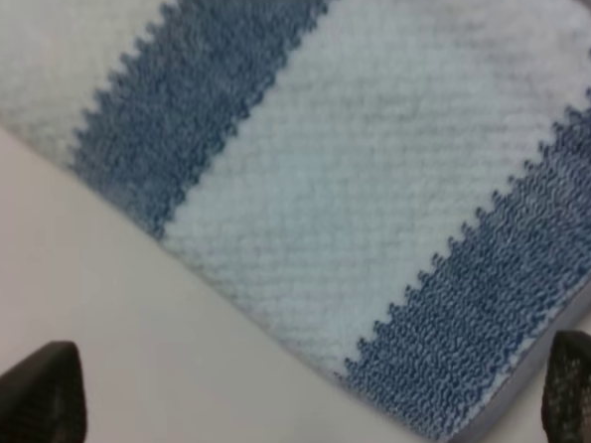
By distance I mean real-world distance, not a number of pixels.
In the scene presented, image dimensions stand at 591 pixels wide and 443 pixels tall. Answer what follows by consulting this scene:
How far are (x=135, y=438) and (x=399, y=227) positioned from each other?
0.154m

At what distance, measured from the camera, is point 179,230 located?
247 mm

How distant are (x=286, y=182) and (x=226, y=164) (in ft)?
0.081

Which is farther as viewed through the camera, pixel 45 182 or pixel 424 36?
pixel 45 182

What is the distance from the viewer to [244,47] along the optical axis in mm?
234

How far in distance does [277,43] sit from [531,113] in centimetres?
9.8

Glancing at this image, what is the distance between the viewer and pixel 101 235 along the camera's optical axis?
0.893ft

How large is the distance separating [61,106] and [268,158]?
0.293ft

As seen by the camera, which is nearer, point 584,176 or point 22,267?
point 584,176

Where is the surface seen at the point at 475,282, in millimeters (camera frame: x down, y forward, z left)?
(23, 232, -69)

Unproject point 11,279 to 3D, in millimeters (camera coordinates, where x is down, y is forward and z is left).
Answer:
(26, 277, 129)

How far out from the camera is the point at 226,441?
0.899ft

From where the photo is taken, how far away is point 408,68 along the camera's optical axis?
22.6 centimetres

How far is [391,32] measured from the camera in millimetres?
225

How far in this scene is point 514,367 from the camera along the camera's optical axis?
0.754ft

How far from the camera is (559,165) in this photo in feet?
0.740

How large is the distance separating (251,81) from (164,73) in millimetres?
36

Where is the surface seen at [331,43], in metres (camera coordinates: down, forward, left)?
(-0.067, 0.228, -0.013)

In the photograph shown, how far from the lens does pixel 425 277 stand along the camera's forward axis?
0.234 metres

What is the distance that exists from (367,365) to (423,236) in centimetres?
5.5

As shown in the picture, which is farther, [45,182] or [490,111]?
[45,182]
